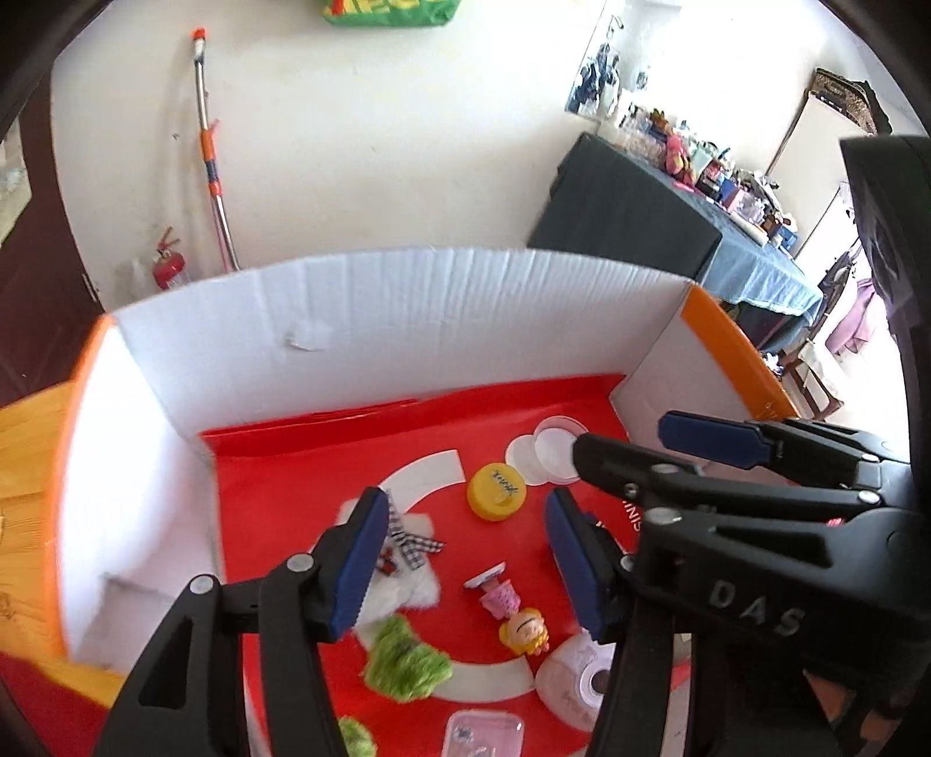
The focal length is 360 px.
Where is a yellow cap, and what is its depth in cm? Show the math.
Position in the image: (496, 492)
Edges: (475, 513), (516, 471)
Span in the image = √((516 − 475)² + (513 − 471)²) = 59 px
Actual span ≈ 3.1 cm
Depth = focal length × actual span / span in the image = 360 × 3.1 / 59 = 18.9 cm
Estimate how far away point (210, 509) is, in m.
0.147
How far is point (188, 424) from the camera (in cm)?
14.8
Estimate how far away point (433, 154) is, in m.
0.903
